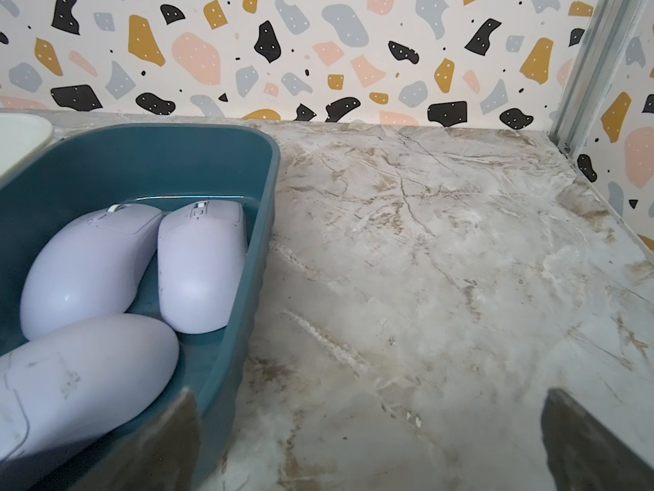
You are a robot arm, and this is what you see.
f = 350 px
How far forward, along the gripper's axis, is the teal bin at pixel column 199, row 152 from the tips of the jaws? 0.215 m more.
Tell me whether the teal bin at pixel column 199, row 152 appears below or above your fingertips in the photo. The teal bin at pixel column 199, row 152 appears above the fingertips in the photo.
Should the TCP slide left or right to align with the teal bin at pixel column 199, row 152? The answer is left.
